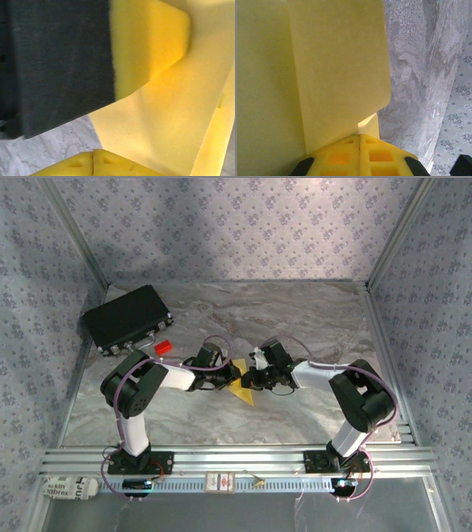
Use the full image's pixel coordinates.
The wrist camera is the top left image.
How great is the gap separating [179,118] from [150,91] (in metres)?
0.018

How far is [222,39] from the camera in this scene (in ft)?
0.293

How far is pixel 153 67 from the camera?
7.9cm

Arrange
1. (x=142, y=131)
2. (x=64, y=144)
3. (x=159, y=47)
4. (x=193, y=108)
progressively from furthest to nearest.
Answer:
1. (x=64, y=144)
2. (x=142, y=131)
3. (x=193, y=108)
4. (x=159, y=47)

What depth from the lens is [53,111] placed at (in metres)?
0.069

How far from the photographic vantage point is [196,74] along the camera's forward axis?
98mm

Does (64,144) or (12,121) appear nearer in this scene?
(12,121)

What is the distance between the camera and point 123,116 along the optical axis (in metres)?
0.129

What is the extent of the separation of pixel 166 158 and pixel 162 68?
0.172 feet

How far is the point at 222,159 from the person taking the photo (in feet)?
0.326

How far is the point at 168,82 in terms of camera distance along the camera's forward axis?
0.107 m

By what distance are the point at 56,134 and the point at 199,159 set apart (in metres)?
0.111

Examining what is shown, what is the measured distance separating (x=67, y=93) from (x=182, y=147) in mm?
65

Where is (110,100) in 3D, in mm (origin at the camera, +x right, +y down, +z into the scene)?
(-2, 4, 73)

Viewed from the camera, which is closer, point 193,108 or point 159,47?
point 159,47

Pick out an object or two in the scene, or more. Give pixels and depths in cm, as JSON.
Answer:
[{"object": "paper", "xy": [185, 109], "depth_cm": 10.5}]

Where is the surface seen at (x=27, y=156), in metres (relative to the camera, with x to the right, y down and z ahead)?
(-0.087, 0.067, 0.223)

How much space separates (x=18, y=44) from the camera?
0.059 meters
